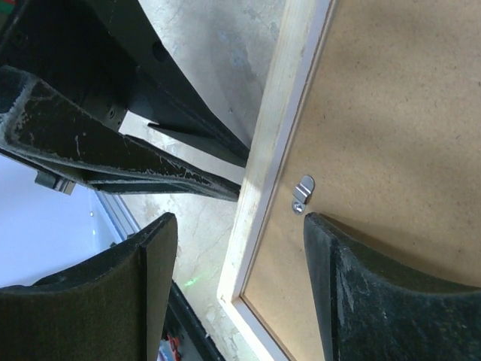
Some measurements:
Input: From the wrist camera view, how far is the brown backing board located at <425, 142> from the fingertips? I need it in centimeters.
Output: Approximately 8.0cm.
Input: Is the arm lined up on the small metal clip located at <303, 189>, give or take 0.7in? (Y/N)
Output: N
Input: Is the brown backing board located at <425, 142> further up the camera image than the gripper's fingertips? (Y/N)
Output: Y.
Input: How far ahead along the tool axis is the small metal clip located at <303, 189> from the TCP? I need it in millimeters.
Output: The small metal clip located at <303, 189> is 12mm ahead.
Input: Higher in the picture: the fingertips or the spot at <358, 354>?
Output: The fingertips are higher in the picture.
